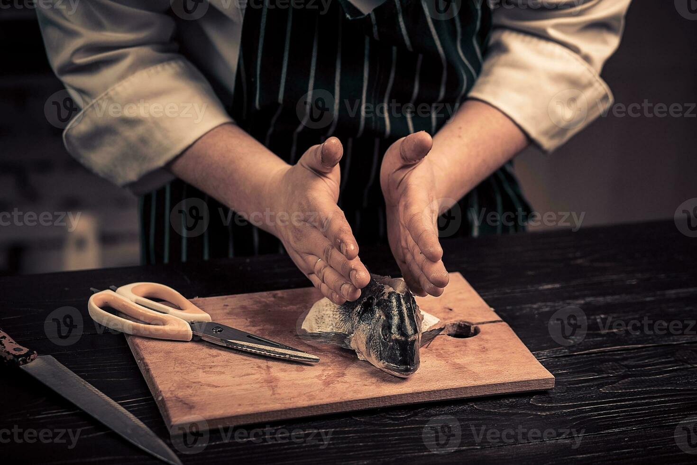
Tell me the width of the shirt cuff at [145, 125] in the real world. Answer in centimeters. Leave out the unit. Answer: 15.5
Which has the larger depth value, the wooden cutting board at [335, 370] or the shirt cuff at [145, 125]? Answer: shirt cuff
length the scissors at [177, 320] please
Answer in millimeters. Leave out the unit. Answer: 200
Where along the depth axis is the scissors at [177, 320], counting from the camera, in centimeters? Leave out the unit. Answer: 92.3
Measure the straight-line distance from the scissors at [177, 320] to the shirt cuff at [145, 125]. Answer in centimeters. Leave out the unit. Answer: 27.2
